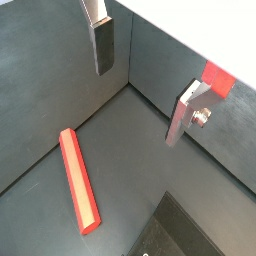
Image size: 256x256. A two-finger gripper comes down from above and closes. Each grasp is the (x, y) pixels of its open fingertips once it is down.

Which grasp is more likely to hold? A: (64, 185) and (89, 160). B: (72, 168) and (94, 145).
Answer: A

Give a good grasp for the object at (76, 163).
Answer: [[64, 186], [92, 170]]

